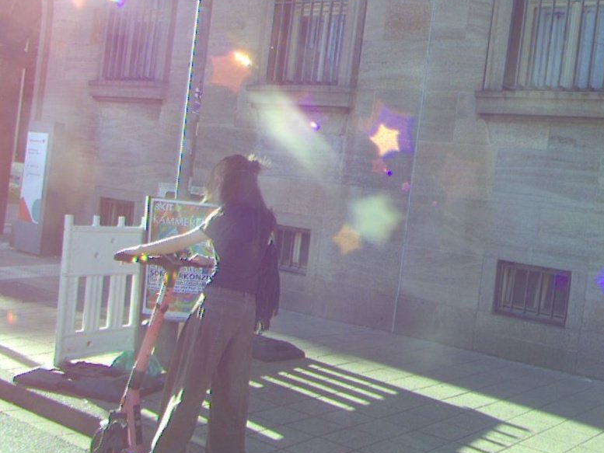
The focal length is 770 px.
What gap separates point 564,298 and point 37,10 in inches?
493

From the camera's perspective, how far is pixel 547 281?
24.3 ft

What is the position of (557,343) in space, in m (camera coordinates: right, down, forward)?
(2.42, 1.08, 7.01)

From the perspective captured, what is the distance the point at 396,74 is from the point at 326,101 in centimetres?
96

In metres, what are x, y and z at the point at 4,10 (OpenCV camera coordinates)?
(-5.25, -3.79, 15.42)

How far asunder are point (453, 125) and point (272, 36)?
2903mm

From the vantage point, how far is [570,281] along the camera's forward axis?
7.07 metres

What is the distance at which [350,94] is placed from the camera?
8859mm

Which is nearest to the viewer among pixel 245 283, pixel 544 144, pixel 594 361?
pixel 245 283

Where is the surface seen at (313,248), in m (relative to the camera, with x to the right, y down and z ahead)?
(0.17, 0.25, 9.27)

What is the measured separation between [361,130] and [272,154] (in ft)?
4.60

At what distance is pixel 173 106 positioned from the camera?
11116 millimetres

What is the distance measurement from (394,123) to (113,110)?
5.14 metres

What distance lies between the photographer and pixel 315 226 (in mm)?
9225

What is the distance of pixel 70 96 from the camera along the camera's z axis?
1280cm

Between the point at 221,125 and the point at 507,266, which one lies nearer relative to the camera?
the point at 507,266

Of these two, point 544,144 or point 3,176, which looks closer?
point 544,144

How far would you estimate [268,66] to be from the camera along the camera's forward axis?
9774mm

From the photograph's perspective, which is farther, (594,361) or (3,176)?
(3,176)

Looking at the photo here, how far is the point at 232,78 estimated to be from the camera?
1037 centimetres

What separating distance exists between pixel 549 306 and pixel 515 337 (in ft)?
1.51

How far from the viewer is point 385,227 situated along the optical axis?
8.53 metres

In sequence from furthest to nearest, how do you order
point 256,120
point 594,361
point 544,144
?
point 256,120 > point 544,144 > point 594,361
